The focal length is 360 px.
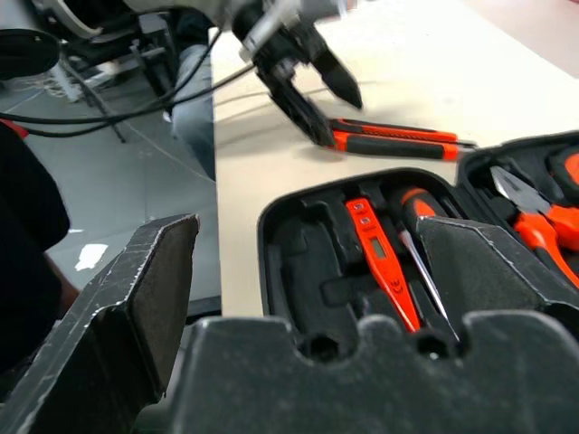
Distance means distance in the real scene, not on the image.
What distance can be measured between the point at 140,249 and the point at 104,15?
35.9cm

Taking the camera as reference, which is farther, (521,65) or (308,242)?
(521,65)

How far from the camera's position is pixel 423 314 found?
202 millimetres

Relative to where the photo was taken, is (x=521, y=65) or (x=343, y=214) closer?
(x=343, y=214)

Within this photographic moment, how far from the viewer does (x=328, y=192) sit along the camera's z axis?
265 mm

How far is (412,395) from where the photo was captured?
4.4 centimetres

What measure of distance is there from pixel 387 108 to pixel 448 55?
15.4 cm

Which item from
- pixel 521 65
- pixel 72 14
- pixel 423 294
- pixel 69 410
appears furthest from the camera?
pixel 521 65

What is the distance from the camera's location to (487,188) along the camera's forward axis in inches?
10.29

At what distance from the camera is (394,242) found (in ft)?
0.799

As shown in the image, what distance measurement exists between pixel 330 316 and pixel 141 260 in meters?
0.169

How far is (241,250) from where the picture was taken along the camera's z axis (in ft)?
0.872

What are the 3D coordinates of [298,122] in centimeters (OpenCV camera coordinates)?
(1.2, -8.8, 33.2)

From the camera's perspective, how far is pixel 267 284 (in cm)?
21.6

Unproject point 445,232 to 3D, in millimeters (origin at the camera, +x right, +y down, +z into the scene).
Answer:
(40, 4, 90)

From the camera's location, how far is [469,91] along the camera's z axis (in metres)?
0.381

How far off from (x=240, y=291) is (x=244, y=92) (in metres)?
0.283

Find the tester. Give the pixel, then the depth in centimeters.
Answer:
(380, 253), 23.4 centimeters
